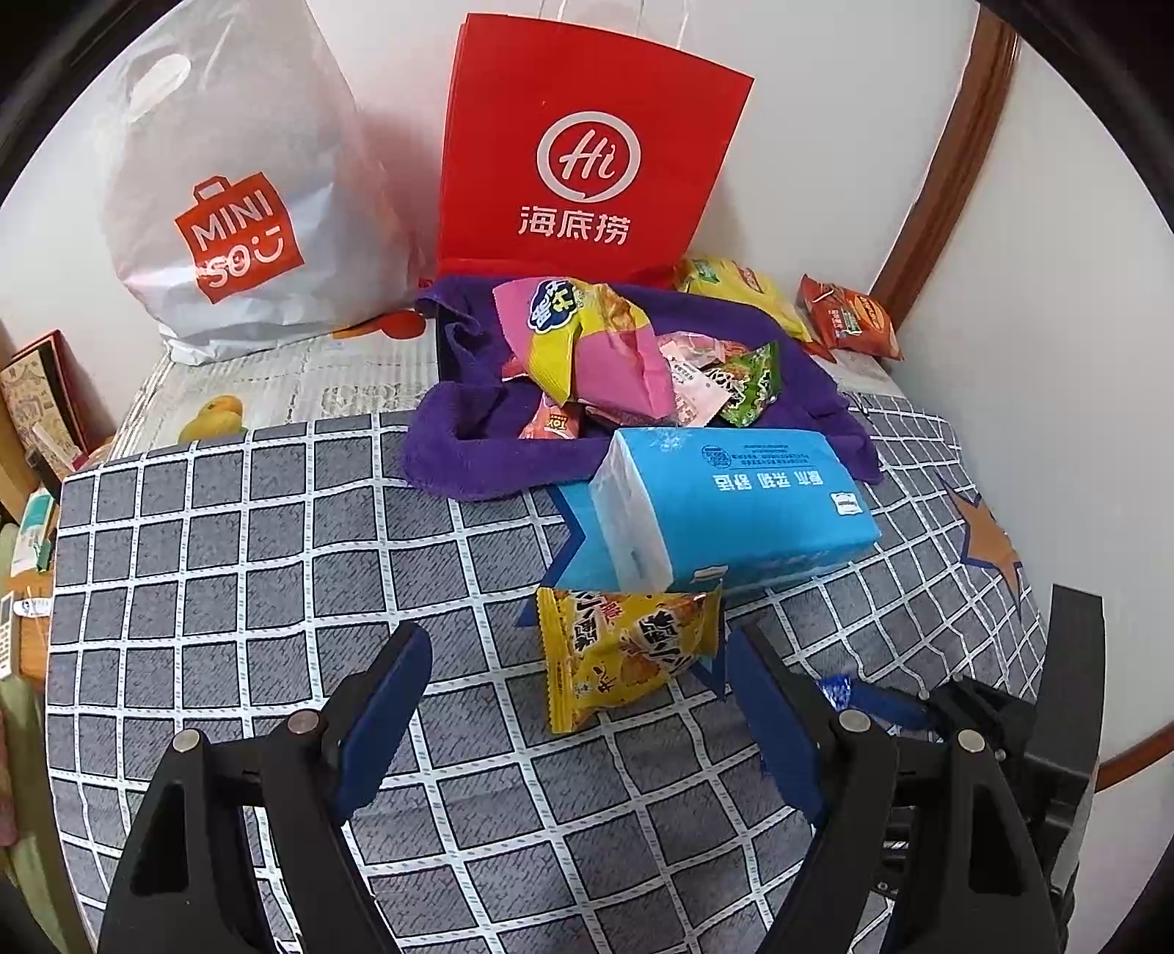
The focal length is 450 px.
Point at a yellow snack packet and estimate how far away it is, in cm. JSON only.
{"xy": [624, 650], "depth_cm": 17.5}
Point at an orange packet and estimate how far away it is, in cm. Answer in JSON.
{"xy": [852, 316], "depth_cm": 50.7}
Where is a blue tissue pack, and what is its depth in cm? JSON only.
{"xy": [734, 500], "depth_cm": 21.1}
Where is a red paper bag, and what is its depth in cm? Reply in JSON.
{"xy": [588, 147], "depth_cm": 27.0}
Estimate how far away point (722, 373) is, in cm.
33.0
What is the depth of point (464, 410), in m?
0.254
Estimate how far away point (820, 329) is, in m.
0.515
